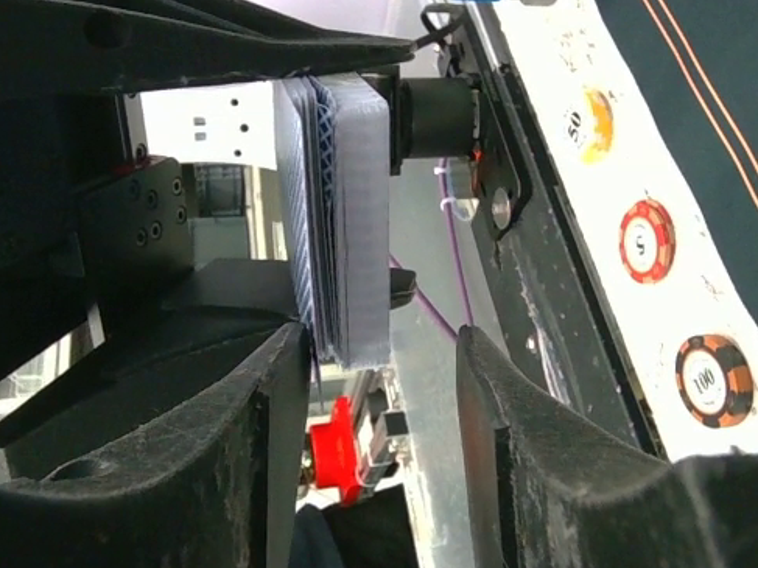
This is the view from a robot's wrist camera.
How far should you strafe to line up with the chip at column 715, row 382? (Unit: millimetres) 134 millimetres right.
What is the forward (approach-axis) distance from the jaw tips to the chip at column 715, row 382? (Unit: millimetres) Around 58 millimetres to go.
